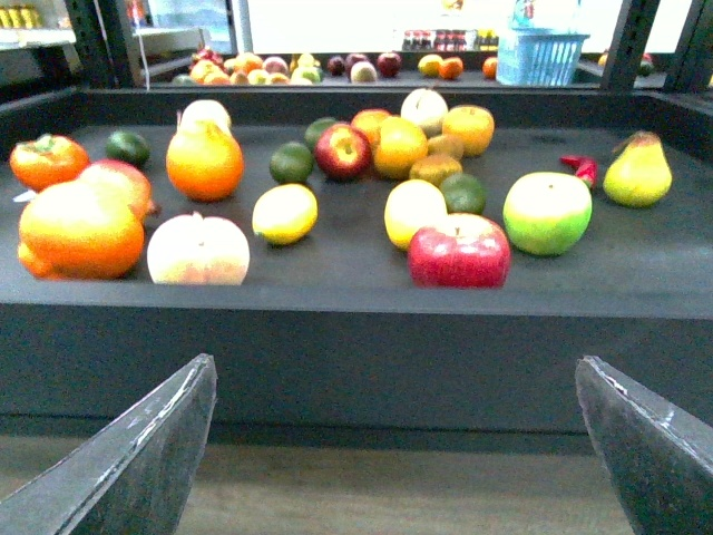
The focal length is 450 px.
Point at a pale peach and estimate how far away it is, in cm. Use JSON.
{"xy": [198, 251], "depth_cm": 34.7}
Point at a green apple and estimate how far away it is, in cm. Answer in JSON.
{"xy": [546, 213], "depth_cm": 43.0}
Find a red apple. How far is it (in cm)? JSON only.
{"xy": [459, 251], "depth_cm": 34.9}
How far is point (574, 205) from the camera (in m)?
0.43
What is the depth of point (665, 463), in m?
0.07
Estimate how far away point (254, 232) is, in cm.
50.7
